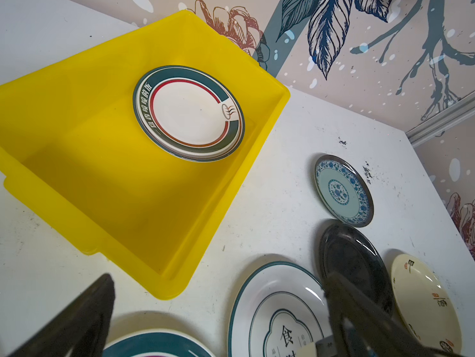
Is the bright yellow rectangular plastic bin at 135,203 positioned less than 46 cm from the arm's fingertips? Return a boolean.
true

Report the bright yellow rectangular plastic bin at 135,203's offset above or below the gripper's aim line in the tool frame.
9.2 cm down

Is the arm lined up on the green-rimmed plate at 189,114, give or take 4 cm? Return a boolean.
false

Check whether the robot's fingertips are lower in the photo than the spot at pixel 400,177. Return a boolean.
true

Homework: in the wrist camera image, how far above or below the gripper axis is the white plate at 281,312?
21.5 cm down

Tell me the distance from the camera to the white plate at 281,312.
29.2 cm

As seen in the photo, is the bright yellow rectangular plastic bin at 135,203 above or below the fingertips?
above

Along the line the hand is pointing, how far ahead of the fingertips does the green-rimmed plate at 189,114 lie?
31.5 cm

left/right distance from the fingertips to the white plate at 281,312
8.4 cm to the right

